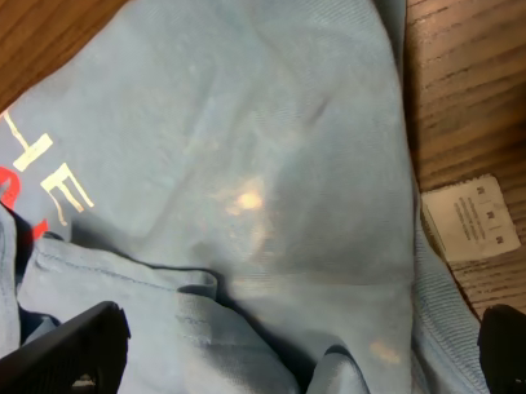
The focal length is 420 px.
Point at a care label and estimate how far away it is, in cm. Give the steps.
Position in the image: (471, 221)
Endpoints: (426, 233), (507, 210)
Apparent size = √((507 − 426)² + (233 − 210)²) = 84 px
Real size ≈ 2.6 cm
Depth = focal length × real size / apparent size = 420 × 2.6 / 84 = 13.0 cm
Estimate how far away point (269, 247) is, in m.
0.157
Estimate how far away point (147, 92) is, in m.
0.158
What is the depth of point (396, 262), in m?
0.141
